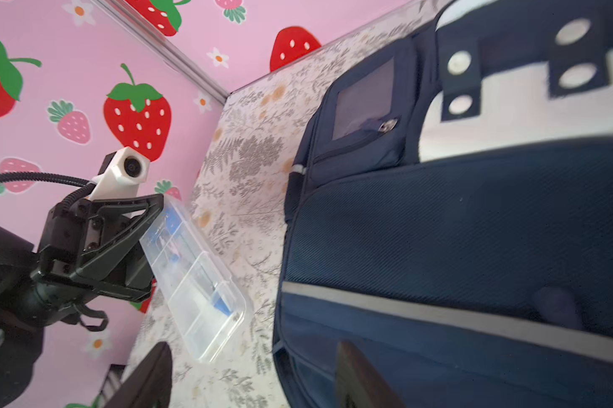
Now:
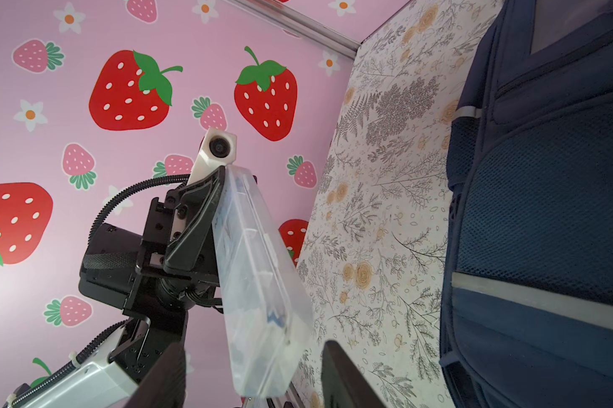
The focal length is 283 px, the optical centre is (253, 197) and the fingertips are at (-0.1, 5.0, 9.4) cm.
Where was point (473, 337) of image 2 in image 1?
[292, 325]
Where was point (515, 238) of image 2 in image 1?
[317, 256]
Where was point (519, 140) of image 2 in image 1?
[321, 194]
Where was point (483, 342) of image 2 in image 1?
[298, 328]
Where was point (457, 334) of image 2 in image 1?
[283, 326]
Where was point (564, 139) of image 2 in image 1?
[342, 197]
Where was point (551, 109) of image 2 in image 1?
[338, 177]
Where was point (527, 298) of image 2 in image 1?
[322, 294]
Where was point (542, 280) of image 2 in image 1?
[330, 282]
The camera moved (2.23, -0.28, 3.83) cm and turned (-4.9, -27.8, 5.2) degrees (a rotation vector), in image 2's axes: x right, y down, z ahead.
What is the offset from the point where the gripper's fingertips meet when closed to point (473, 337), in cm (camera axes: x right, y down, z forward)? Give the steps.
In image 1: (292, 325)
Lens distortion: small, but non-square pixels can throw off triangulation
Depth ≈ 17.5 cm
Right of the camera ≈ 13.6 cm
Down from the camera ≈ 8.2 cm
From the fingertips = (right, down, depth) − fingertips = (13.6, 8.2, 17.5) − (-0.1, 5.0, 9.4) = (13.7, 3.2, 8.1) cm
Between the fingers? no
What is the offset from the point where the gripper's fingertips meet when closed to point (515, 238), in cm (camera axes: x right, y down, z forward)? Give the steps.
In image 1: (317, 256)
Lens distortion: small
With the camera's turn undone = (317, 256) rotated by (4.9, 27.8, -5.2) degrees = (498, 229)
Parallax in x = 498 − 515 = -17 px
Pixels from centre = 498 − 253 = 245 px
Depth = (focal length × move right − pixels from centre × move ahead) / parallax = (283 × 2.23 − 245 × 3.83) / (-17) = (631.09 − 938.35) / (-17) = -307.26 / (-17) = 18.1 cm
Right of the camera = (x − centre x) × depth / focal length = (515 − 253) × 18.1 / 283 = 16.8 cm
Down from the camera = (y − centre y) × depth / focal length = (238 − 197) × 18.1 / 283 = 2.6 cm
From the fingertips = (right, down, depth) − fingertips = (16.8, 2.6, 18.1) − (-0.1, 5.0, 9.4) = (16.9, -2.4, 8.7) cm
Between the fingers? no
